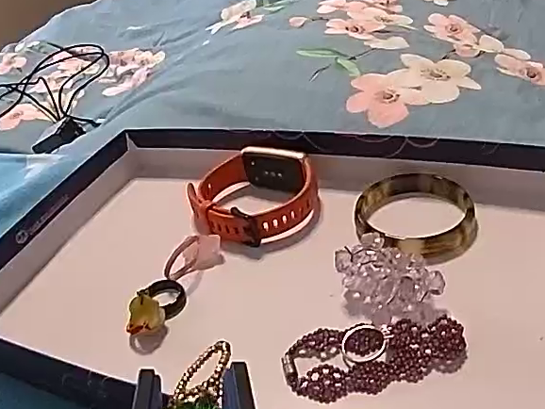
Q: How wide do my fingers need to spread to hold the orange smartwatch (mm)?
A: 68
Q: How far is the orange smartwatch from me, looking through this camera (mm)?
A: 323
